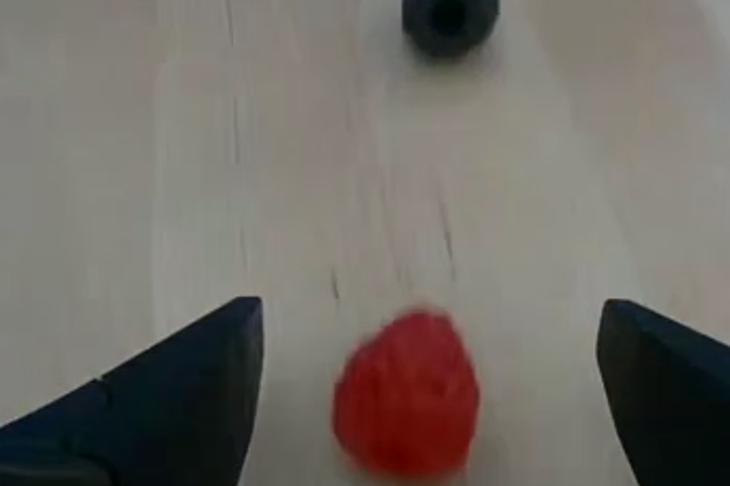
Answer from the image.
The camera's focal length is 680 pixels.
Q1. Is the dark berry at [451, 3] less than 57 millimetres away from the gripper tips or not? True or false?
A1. False

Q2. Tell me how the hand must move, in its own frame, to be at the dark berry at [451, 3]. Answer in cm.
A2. The gripper should go 0.8 centimetres to the right, 4.7 centimetres up and 7.0 centimetres forward.

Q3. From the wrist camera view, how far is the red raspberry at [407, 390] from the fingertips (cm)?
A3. The red raspberry at [407, 390] is 1.0 centimetres away.

